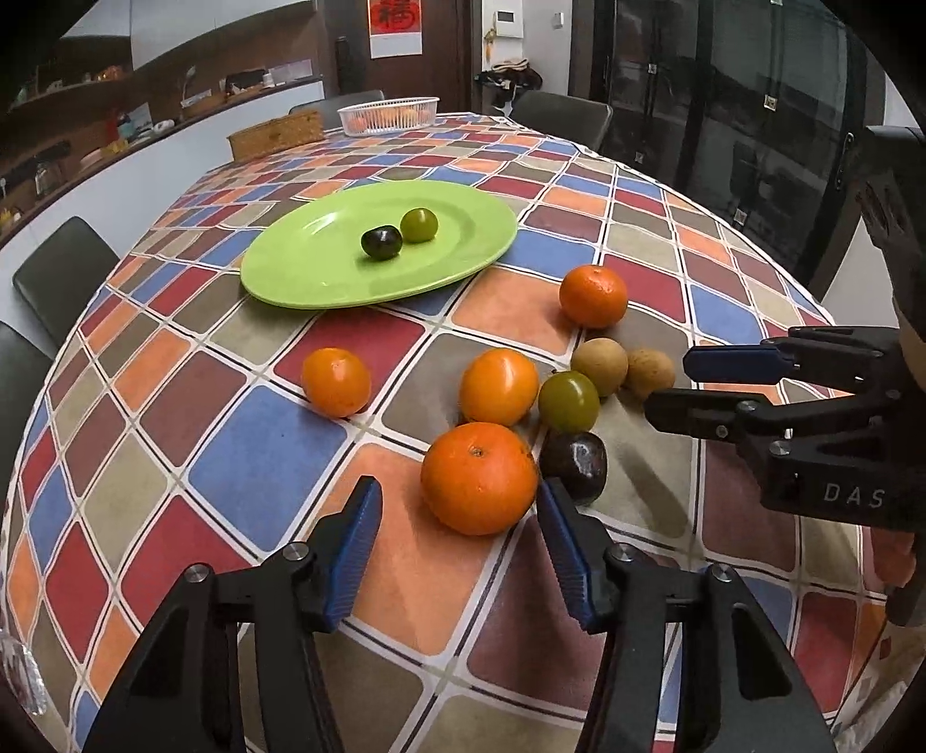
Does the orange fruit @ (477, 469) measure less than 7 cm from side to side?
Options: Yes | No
Yes
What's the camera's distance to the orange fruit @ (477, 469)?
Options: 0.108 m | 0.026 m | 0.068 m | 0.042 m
0.108 m
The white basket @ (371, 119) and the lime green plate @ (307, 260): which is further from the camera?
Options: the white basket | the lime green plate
the white basket
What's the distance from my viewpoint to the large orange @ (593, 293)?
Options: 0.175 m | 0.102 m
0.175 m
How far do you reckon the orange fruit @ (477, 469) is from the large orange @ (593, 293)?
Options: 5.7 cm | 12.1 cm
12.1 cm
